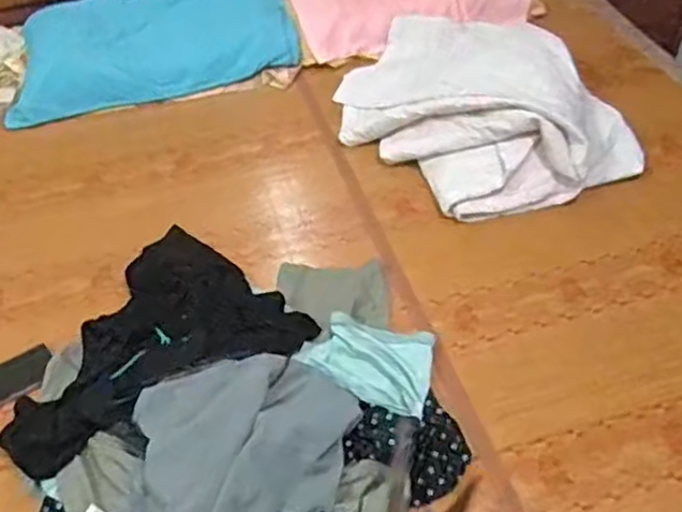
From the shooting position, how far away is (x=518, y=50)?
1533 millimetres

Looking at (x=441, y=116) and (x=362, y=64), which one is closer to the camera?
(x=441, y=116)

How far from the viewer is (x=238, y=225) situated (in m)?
1.397

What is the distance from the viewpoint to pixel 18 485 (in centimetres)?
101.8

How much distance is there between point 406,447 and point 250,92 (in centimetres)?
97.6

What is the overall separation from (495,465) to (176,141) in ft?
3.165

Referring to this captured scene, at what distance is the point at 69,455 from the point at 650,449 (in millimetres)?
831

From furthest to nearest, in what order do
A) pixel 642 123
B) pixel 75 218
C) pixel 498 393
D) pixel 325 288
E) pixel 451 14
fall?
pixel 451 14
pixel 642 123
pixel 75 218
pixel 325 288
pixel 498 393

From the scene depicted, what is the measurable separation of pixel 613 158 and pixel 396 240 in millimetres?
478

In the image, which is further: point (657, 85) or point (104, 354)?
point (657, 85)

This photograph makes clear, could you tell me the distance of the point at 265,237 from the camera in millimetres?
1377

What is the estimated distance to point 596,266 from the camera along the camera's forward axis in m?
1.283

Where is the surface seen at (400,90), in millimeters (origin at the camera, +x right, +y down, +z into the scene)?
(132, -369, 1579)

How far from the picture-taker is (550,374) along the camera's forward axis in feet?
3.784

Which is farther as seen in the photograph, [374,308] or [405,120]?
[405,120]

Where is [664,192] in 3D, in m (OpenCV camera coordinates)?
(0.624, -0.124, 1.407)

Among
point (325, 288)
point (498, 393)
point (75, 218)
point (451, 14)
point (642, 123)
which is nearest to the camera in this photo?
point (498, 393)

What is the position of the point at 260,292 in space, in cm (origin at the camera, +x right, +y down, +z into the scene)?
(-14.2, 6.3, 124.7)

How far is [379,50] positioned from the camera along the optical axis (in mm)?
1724

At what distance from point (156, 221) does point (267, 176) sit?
25.2 cm

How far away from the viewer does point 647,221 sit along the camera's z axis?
4.431 ft

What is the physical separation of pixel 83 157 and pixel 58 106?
15.4 centimetres

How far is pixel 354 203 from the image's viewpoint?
1415 millimetres
